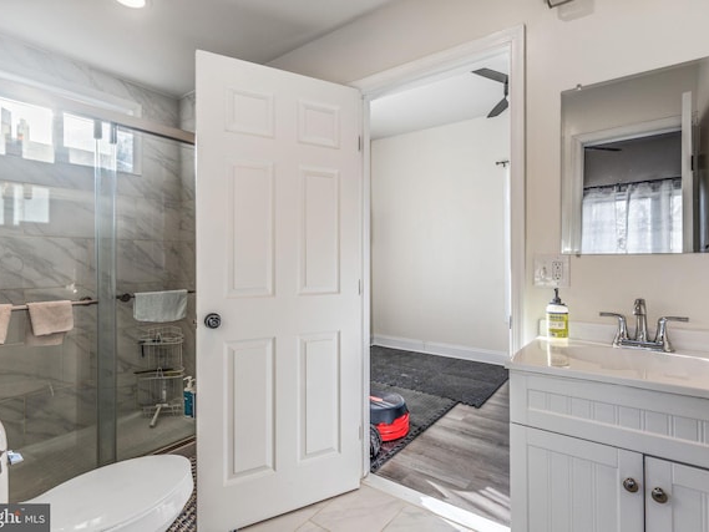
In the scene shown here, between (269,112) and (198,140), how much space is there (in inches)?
13.8

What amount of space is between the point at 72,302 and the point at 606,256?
8.88 feet

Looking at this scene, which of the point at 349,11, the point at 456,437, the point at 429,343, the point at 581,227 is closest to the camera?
the point at 581,227

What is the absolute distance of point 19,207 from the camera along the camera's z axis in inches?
82.4

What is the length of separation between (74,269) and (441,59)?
2.35 metres

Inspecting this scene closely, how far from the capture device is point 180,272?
8.50 feet

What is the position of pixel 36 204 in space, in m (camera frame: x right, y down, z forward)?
(-1.81, -0.35, 2.14)

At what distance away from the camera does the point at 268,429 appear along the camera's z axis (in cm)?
169

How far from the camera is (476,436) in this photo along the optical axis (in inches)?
93.9

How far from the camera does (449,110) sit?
3.71 metres

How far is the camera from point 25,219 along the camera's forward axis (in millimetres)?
2116

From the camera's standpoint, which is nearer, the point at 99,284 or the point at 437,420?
the point at 99,284

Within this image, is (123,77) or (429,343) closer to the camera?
(123,77)

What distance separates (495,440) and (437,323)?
6.60ft

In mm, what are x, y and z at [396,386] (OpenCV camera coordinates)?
(386, 1092, 3300)

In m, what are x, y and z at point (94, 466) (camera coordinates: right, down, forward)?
(-1.46, 1.13, 2.10)

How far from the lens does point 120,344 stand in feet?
7.49

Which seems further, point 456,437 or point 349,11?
point 456,437

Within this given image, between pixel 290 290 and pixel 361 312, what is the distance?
0.43 metres

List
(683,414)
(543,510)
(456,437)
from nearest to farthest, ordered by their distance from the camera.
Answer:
1. (683,414)
2. (543,510)
3. (456,437)

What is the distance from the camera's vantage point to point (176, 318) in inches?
99.3

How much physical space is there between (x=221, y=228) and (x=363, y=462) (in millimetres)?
1429

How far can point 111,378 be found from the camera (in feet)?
7.37
